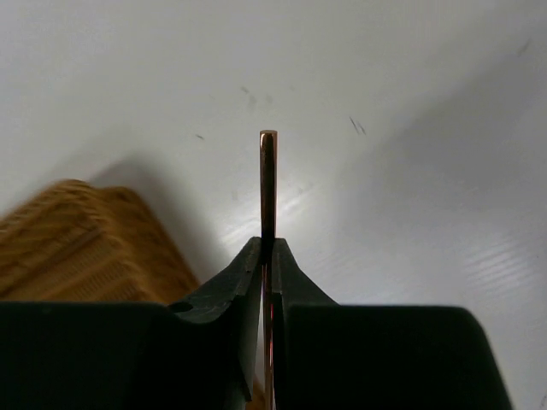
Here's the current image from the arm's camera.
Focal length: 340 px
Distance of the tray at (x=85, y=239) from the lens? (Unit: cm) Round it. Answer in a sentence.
The estimated depth of the tray at (x=85, y=239) from the camera is 32 centimetres.
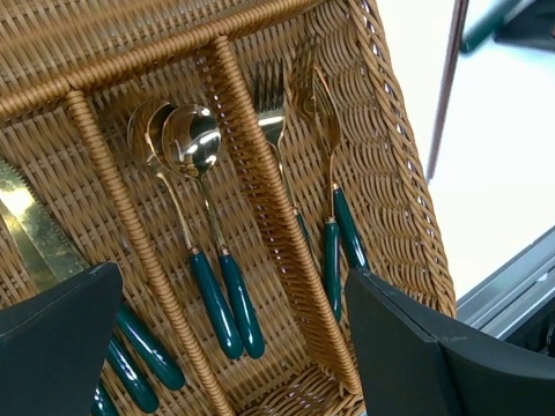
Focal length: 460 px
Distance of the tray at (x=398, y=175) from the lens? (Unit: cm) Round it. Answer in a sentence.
The estimated depth of the tray at (x=398, y=175) from the camera is 32 centimetres.
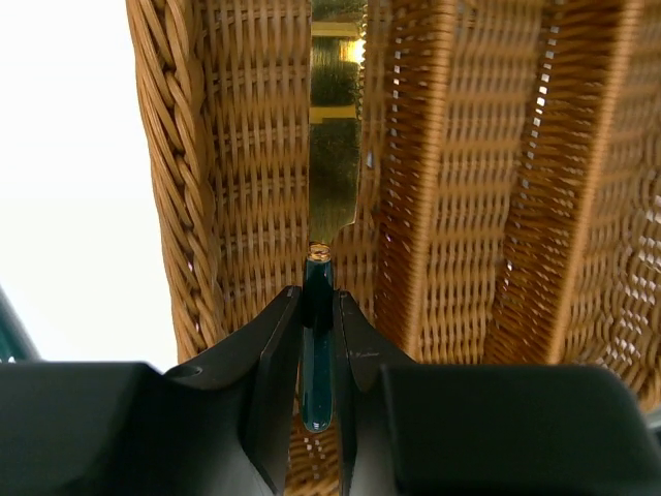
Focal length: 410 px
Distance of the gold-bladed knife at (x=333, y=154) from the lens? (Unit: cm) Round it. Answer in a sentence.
The estimated depth of the gold-bladed knife at (x=333, y=154) from the camera is 12 centimetres.
